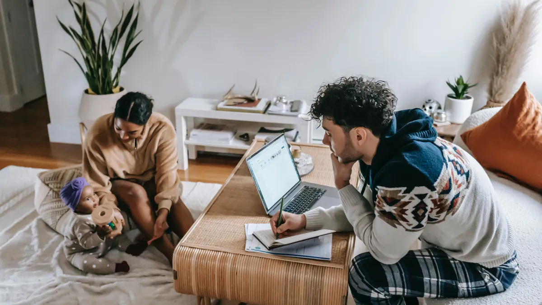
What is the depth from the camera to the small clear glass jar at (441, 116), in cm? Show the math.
Opposite edges: (432, 117), (448, 117)
True size across the view ≈ 10.1 cm
Size in the image = 448 − 432 = 16 px
Focal length ≈ 440 px
Distance from the camera = focal length × true size ÷ size in the image = 440 × 10.1 ÷ 16 = 277.8 cm
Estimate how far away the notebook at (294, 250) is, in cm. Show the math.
Opposite edges: (245, 236), (331, 247)
True size across the view ≈ 28.1 cm
Size in the image = √((331 − 245)² + (247 − 236)²) = 87 px
Distance from the camera = focal length × true size ÷ size in the image = 440 × 28.1 ÷ 87 = 142.1 cm
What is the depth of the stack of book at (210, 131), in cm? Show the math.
Opposite edges: (190, 131), (234, 134)
True size across the view ≈ 31.3 cm
Size in the image = √((234 − 190)² + (134 − 131)²) = 44 px
Distance from the camera = focal length × true size ÷ size in the image = 440 × 31.3 ÷ 44 = 313.0 cm
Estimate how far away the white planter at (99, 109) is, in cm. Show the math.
Opposite edges: (79, 119), (124, 88)
True size across the view ≈ 37.1 cm
Size in the image = √((124 − 79)² + (119 − 88)²) = 55 px
Distance from the camera = focal length × true size ÷ size in the image = 440 × 37.1 ÷ 55 = 296.8 cm
